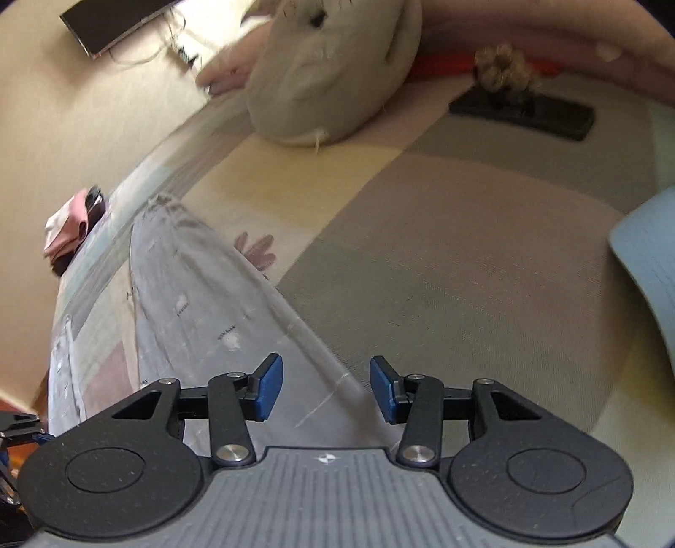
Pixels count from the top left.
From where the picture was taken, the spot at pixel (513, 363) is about 14 cm away.
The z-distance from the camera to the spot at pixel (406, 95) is 35 cm.
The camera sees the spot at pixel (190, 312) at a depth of 29 cm.
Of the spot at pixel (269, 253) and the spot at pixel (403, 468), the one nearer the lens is the spot at pixel (403, 468).
